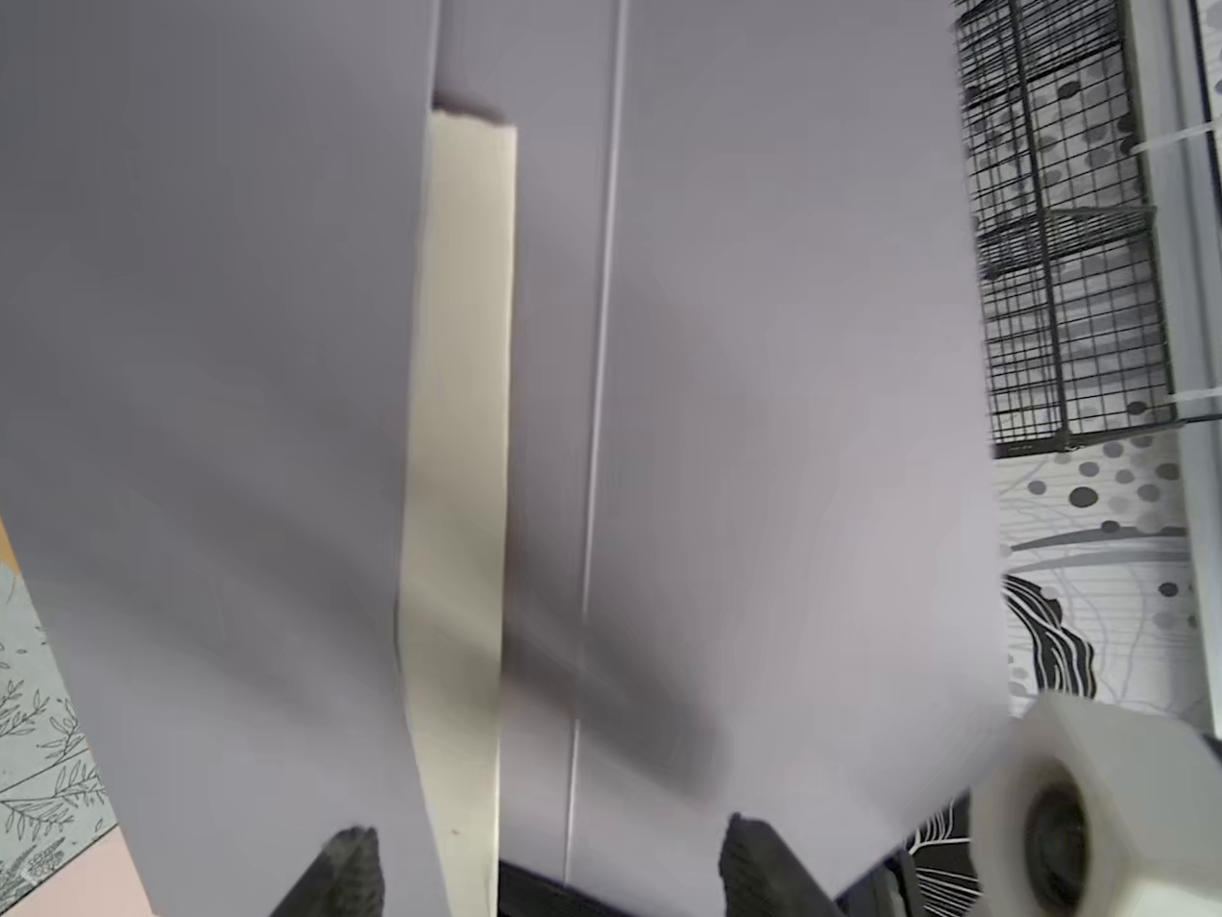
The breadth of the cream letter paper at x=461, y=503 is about 1.5 cm.
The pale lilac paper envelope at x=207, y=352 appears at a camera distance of 9.0 cm.
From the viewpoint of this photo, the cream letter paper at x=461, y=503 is 9.2 cm away.
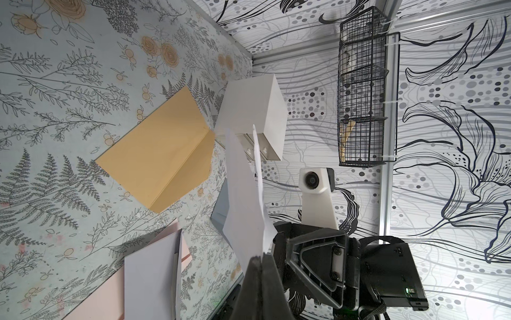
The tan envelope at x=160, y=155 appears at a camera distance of 33.6 cm.
